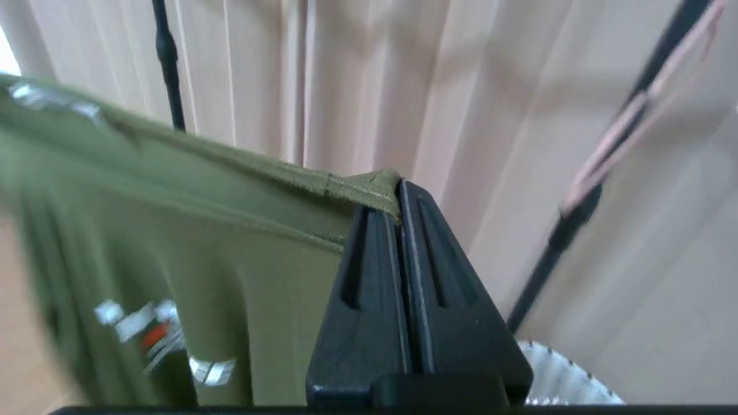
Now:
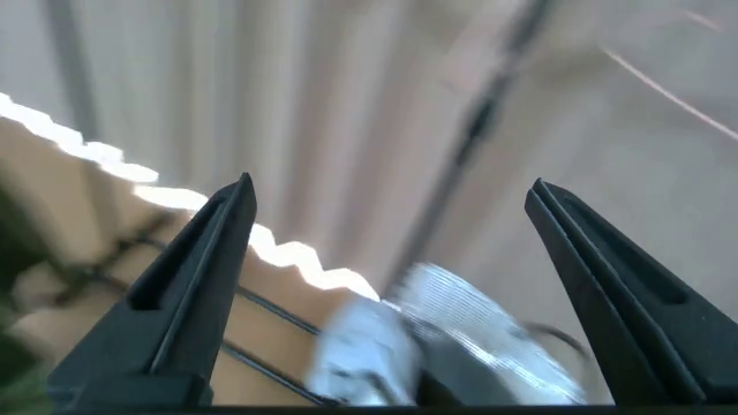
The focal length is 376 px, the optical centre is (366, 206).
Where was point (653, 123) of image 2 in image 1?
out of view
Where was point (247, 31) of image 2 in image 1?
[324, 117]
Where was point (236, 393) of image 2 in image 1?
out of view
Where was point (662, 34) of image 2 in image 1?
out of view
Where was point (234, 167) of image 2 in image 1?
hidden
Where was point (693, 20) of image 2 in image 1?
out of view
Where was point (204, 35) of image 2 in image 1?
[286, 122]
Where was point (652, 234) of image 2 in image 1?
out of view
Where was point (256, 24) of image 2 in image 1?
[332, 110]
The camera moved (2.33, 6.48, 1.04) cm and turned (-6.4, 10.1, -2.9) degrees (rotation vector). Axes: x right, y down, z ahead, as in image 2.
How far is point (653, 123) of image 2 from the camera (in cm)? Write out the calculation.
Same point in image 1: out of view, so can't triangulate
Estimated depth ≈ 70.2 cm
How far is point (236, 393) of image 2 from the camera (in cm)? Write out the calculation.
Same point in image 1: out of view, so can't triangulate
Estimated depth ≈ 84.1 cm
